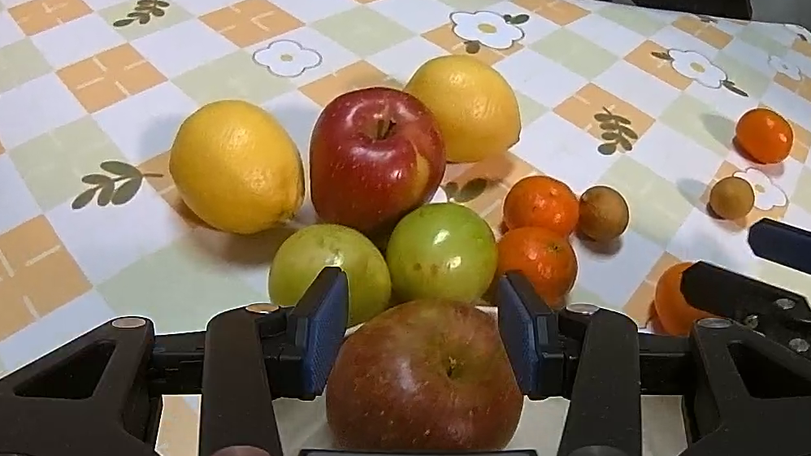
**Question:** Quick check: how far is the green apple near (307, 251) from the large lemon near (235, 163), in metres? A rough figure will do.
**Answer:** That's roughly 0.05 m.

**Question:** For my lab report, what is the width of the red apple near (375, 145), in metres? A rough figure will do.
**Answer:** Roughly 0.06 m.

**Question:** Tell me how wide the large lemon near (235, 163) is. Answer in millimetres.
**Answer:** I'd estimate 54 mm.

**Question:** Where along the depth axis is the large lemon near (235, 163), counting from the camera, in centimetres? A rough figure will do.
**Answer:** Looks like 24 cm.

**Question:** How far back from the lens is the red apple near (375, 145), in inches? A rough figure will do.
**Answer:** 10 in.

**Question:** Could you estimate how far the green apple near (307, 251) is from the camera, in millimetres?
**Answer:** Roughly 220 mm from the viewpoint.

